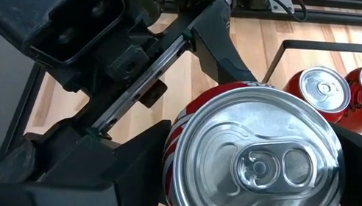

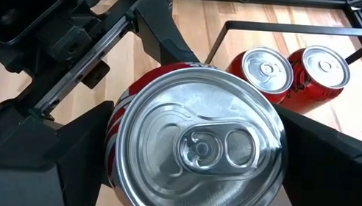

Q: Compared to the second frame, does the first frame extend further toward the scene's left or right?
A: left
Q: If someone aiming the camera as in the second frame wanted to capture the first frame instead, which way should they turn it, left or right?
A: left
